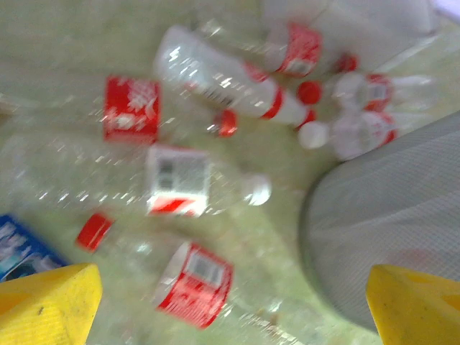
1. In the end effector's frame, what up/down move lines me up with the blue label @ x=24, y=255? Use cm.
7.7 cm down
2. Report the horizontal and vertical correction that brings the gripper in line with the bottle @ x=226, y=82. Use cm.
1.0 cm to the left; 1.0 cm up
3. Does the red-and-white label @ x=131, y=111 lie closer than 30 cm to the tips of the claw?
yes
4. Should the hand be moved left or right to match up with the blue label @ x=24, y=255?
left
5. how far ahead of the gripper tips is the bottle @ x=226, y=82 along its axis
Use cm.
23.8 cm
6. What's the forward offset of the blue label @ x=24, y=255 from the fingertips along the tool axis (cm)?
7.4 cm
